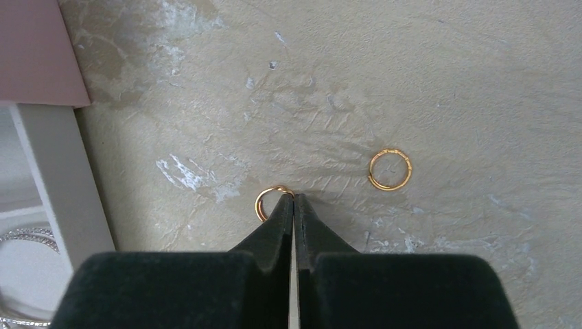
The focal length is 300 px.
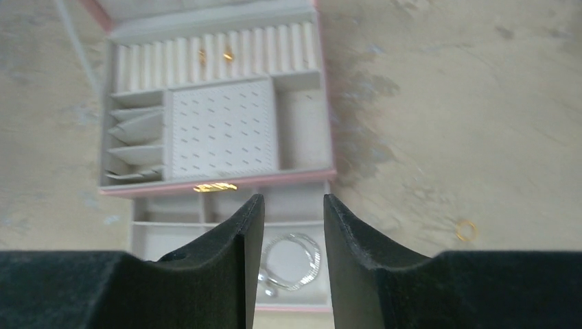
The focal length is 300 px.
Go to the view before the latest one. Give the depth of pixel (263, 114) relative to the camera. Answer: About 146 mm
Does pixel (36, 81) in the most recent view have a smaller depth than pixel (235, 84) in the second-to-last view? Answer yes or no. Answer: No
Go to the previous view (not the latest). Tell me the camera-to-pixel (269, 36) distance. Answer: About 140 mm
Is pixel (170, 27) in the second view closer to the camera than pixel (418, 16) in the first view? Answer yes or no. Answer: No
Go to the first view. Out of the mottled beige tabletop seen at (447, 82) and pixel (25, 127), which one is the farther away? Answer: The mottled beige tabletop seen at (447, 82)
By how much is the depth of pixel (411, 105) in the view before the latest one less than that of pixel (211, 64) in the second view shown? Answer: 170 mm
